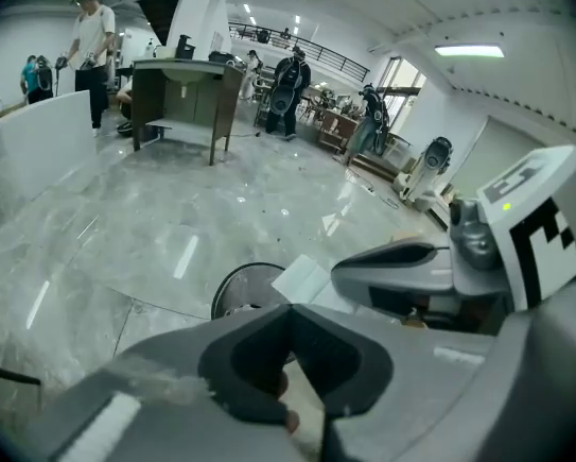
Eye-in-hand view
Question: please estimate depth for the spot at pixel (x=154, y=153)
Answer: About 102.4 cm.

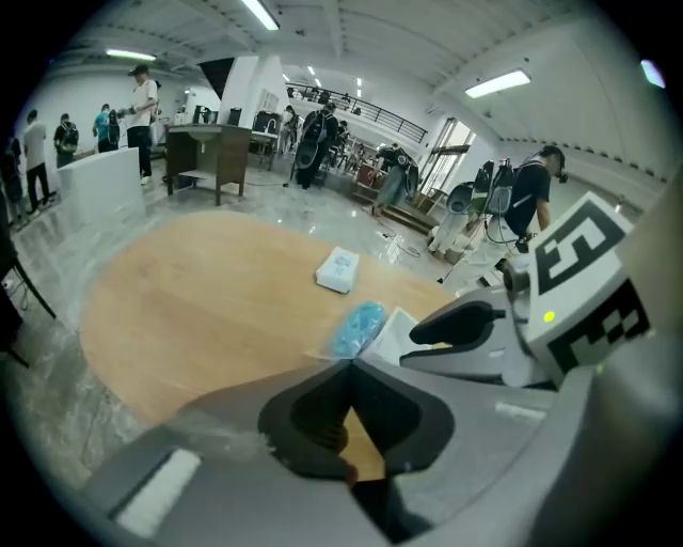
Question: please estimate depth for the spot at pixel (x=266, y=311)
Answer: About 23.0 cm.

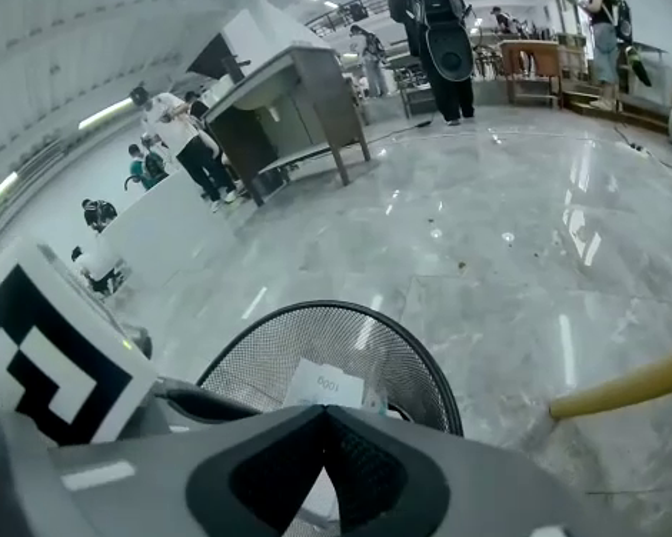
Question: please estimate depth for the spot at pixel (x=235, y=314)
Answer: About 68.4 cm.

